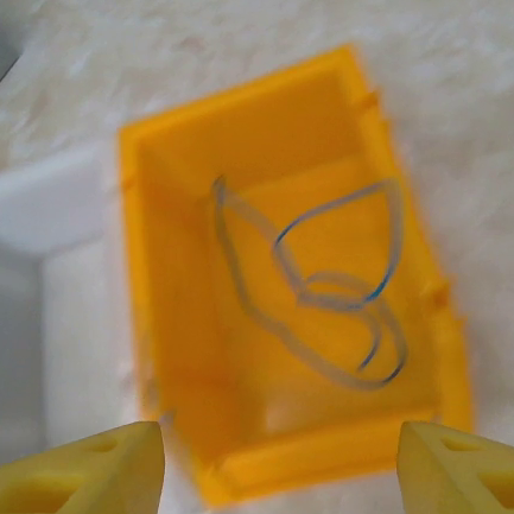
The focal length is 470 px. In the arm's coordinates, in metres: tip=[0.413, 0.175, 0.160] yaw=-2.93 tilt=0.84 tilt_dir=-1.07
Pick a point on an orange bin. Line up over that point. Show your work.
Orange bin: at (170, 335)
Going straight down, the gripper lands at: (357, 439)
Offset right in the picture ≈ -0.074 m
Offset up in the picture ≈ 0.042 m
Picture right, in the arm's axes = (cos(yaw), sin(yaw)) = (cos(-2.93), sin(-2.93)) = (-0.978, -0.210)
Picture up, in the arm's axes = (-sin(yaw), cos(yaw)) = (0.210, -0.978)
Move = offset right × picture right + offset up × picture up = -0.074 × (-0.978, -0.210) + 0.042 × (0.210, -0.978) = (0.081, -0.026) m
New position = tip + move = (0.413, 0.175) + (0.081, -0.026) = (0.494, 0.149) m
Length of the move = √(0.081² + (-0.026)²) = 0.085 m
Already lined up (within 0.02 m)? 0.085 ≥ 0.02, so no
